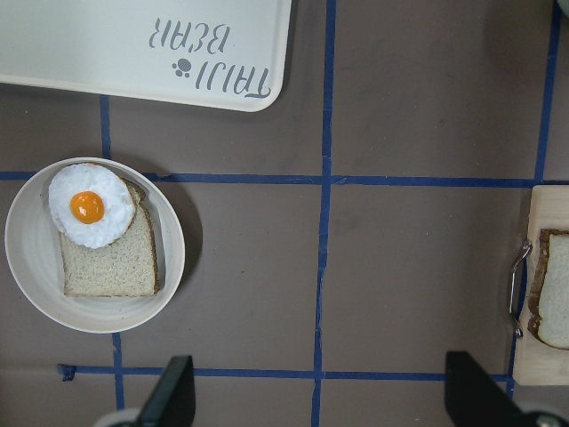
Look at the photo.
<question>How far from the camera would you say the point at 539,172 is (cm)? Number only.</question>
<answer>45.8</answer>
<question>Find out if the point at 68,369 is farther than 90 centimetres from the camera</question>
<answer>No</answer>
<question>If I'm looking through this camera, how far away is the point at 114,390 (cm)? Number only.</question>
<answer>51.3</answer>
<question>Find the distance between the point at 284,242 and the camera. I need it in cm. Number only.</question>
<answer>47.6</answer>
<question>what is distance of the point at 489,272 to the camera
I need it in cm. Number only.</question>
<answer>48.0</answer>
